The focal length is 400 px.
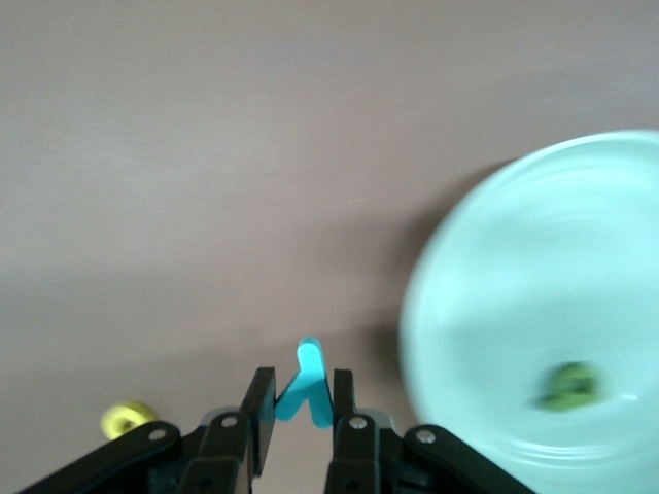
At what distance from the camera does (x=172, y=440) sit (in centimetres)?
10.8

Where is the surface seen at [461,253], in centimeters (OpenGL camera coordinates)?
(6.7, -0.3, -20.7)

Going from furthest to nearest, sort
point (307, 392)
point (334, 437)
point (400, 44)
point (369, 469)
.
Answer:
point (400, 44) > point (307, 392) > point (334, 437) > point (369, 469)

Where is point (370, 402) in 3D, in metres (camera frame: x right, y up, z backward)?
(0.022, -0.091, -0.233)

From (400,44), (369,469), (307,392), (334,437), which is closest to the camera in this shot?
(369,469)

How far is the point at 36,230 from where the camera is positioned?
0.224 metres

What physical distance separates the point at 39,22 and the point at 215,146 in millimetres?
113

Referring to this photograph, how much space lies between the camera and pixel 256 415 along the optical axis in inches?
4.92

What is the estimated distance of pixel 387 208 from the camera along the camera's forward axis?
21.8 cm

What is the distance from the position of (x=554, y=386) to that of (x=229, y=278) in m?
0.193

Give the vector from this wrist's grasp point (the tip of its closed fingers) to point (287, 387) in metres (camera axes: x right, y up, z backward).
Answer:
(-0.005, 0.009, 0.019)

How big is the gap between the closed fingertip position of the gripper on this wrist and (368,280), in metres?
0.079

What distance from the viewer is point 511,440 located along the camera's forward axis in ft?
0.736

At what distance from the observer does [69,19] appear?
20.9cm

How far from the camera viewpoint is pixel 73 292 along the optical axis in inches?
9.01

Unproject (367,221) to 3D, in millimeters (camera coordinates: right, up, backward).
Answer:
(19, 15, -219)

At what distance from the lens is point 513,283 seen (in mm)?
215

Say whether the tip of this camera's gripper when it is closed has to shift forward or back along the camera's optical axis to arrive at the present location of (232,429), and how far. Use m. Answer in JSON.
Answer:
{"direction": "back", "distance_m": 0.050}

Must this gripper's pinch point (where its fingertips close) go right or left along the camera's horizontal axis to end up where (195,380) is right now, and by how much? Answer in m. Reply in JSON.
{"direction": "left", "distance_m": 0.070}

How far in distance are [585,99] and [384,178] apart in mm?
113

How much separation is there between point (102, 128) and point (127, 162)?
2.2cm

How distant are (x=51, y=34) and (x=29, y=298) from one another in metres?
0.147

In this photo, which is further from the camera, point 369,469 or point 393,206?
point 393,206

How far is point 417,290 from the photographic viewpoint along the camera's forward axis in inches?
7.77

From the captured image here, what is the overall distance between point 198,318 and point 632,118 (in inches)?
10.27

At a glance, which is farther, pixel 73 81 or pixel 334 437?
pixel 73 81

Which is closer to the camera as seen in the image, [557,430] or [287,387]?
[287,387]
